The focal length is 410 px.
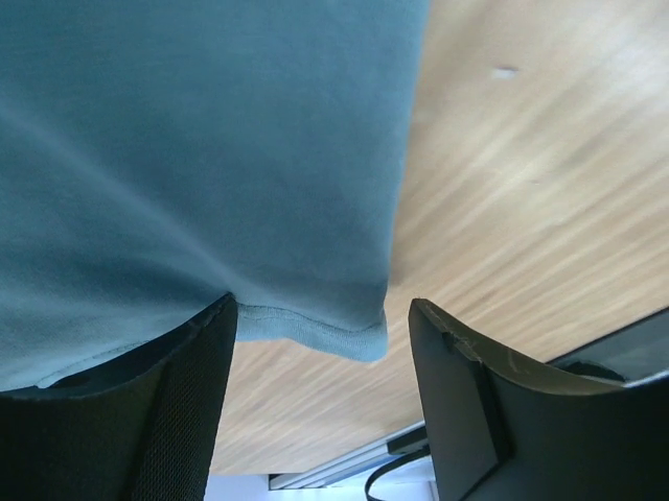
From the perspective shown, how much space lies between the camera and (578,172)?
123mm

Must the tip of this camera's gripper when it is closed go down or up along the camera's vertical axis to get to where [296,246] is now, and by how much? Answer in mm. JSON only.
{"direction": "up", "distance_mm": 20}

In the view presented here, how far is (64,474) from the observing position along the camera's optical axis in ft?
0.18

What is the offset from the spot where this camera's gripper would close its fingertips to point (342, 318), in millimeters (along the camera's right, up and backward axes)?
(6, -8, -16)

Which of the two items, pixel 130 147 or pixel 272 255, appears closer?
pixel 130 147

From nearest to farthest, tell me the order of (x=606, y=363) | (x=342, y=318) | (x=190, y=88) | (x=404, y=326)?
(x=190, y=88)
(x=342, y=318)
(x=404, y=326)
(x=606, y=363)

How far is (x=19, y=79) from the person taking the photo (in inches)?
3.01

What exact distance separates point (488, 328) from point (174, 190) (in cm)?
16.5

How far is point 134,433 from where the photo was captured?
69 millimetres

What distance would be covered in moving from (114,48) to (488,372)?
0.09 metres

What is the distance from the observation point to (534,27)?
0.09 meters

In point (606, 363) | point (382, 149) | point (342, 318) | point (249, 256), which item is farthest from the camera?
point (606, 363)

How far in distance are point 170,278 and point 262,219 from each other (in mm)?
39

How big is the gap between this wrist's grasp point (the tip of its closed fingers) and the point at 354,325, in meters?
0.03

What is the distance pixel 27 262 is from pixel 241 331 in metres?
0.08

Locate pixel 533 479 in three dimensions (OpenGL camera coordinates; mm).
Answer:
(32, -37, -66)

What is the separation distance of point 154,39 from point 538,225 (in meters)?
0.13

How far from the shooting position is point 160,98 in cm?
8.5

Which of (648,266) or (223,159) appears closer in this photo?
(223,159)

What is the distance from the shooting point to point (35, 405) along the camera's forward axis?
0.05 m

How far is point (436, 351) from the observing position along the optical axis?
114 mm

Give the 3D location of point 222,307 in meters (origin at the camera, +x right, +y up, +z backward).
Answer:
(-0.036, -0.017, -0.130)

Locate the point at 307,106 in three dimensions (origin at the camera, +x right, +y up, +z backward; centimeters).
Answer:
(-0.6, 3.3, -9.2)

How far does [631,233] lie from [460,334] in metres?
0.10

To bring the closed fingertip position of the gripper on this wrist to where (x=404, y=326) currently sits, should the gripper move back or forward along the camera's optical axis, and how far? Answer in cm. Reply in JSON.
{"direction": "forward", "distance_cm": 4.1}

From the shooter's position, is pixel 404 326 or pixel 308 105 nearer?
pixel 308 105

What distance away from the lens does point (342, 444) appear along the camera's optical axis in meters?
0.37
